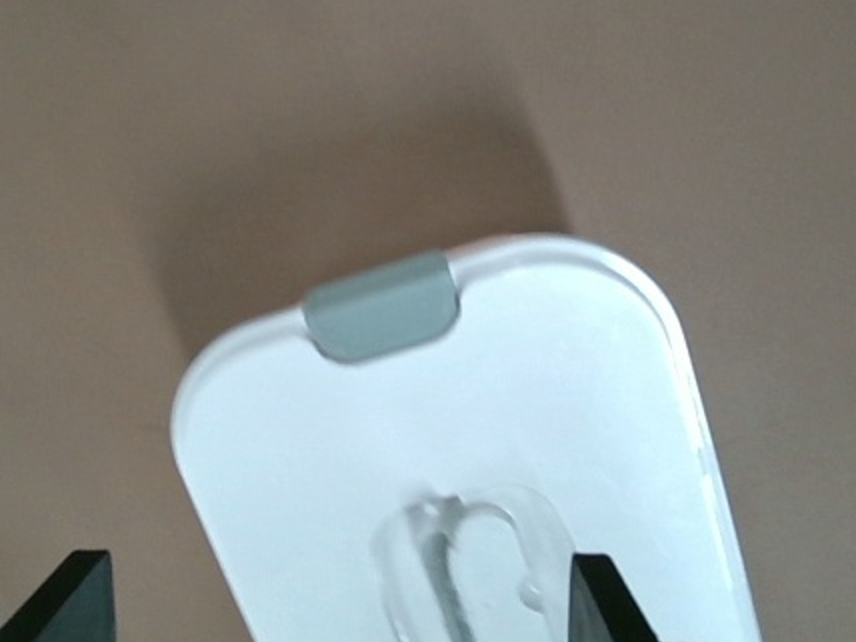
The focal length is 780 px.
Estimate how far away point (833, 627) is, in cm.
53.5
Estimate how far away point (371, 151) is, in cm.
46.5
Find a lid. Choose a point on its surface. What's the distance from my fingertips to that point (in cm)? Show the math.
Where the fingertips would meet: pixel (341, 595), depth ≈ 16.4 cm
Lid: pixel (405, 445), depth ≈ 35.0 cm
Ahead = object depth − fingertip depth = 35.0 − 16.4 = 18.6 cm
Right of the fingertips ≈ 1.7 cm
Down from the fingertips ≈ 0.2 cm
Distance = √(ahead² + right² + down²) = √(18.6² + 1.7² + 0.2²) = 18.7 cm
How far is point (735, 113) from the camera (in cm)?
44.6
